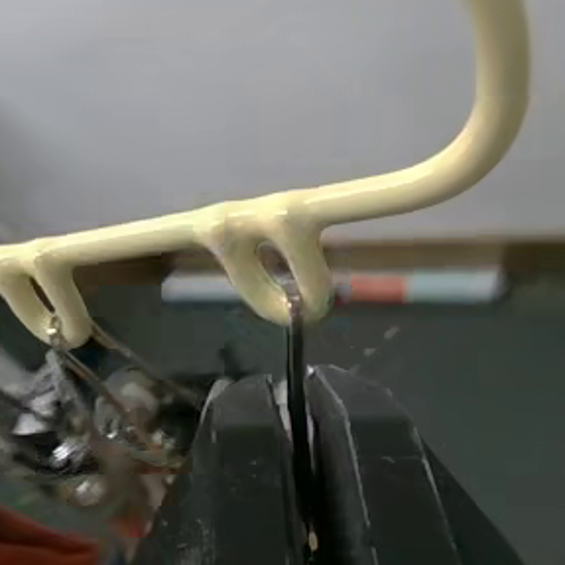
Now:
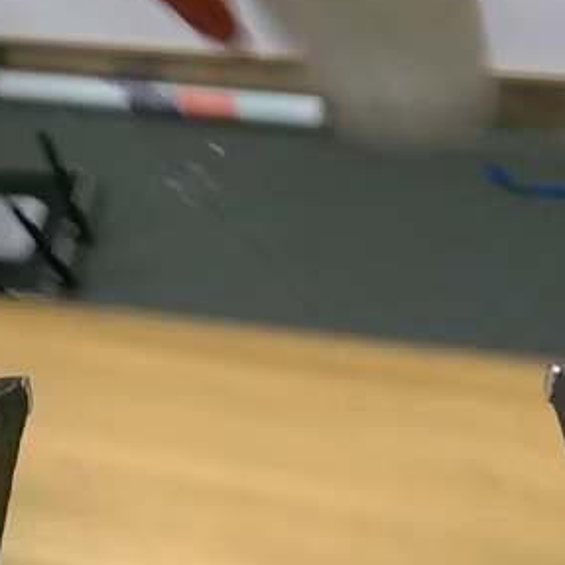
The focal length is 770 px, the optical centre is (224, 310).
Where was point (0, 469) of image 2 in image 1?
on the gripper
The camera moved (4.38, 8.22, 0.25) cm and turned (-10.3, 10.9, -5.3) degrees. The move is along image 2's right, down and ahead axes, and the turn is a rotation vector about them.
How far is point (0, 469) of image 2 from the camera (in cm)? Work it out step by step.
Match in image 1: it moves with the camera, so can't triangulate
Depth by eye ≈ 9.4 cm
